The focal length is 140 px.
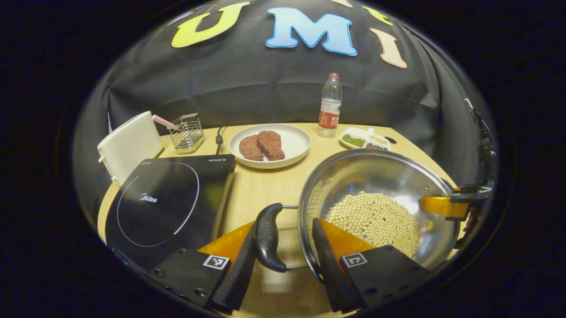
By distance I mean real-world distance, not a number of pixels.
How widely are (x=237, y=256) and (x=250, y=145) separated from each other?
30.8 centimetres

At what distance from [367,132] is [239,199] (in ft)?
1.55

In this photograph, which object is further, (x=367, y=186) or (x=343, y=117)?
(x=343, y=117)

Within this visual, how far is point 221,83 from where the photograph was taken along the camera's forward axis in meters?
0.40

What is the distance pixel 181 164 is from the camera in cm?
22.6

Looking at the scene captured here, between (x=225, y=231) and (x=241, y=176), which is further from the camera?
(x=241, y=176)

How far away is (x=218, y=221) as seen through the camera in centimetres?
14.6

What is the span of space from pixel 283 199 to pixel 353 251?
0.557 feet

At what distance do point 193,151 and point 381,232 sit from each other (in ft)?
1.65

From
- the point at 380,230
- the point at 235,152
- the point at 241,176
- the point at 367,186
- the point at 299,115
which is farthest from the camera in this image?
the point at 299,115

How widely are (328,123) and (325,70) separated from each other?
241 millimetres

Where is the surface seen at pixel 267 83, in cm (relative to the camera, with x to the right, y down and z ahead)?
(-5.3, -30.7, 42.6)

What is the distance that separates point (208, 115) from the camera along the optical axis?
481 mm

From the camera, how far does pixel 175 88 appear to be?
1.199ft

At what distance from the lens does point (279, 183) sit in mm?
265

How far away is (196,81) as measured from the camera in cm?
37.6

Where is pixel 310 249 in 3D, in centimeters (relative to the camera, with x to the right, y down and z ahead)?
(2.4, 8.7, 9.8)

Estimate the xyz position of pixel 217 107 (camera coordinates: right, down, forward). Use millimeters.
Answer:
(-251, -230, 467)

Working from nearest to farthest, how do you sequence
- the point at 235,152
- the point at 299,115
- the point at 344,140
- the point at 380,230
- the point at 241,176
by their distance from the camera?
the point at 380,230 → the point at 241,176 → the point at 235,152 → the point at 344,140 → the point at 299,115

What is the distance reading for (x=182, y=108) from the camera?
43.7 cm

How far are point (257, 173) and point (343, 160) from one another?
17.4 cm

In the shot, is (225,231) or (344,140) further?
(344,140)

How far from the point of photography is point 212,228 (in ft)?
0.41
